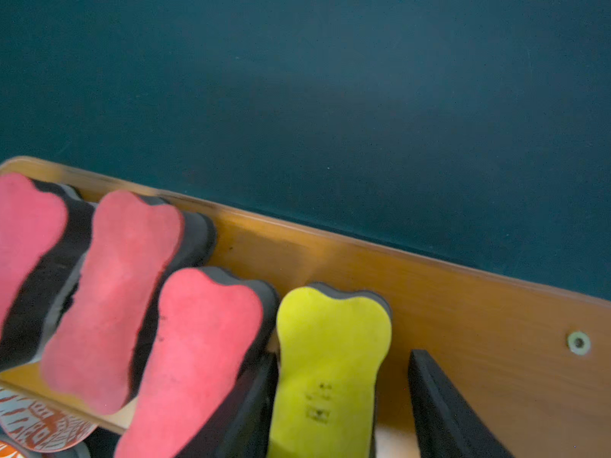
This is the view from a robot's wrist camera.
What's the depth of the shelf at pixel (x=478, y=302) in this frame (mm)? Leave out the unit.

93

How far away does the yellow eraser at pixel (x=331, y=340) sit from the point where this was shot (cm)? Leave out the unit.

8

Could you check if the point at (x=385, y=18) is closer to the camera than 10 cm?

nope

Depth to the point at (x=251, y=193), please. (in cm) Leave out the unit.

27

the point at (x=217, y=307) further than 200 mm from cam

nope

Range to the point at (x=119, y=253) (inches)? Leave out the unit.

4

